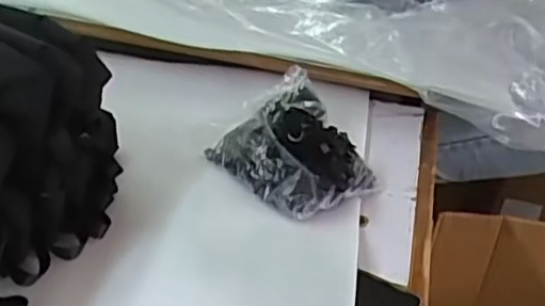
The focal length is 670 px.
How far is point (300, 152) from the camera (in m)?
0.66
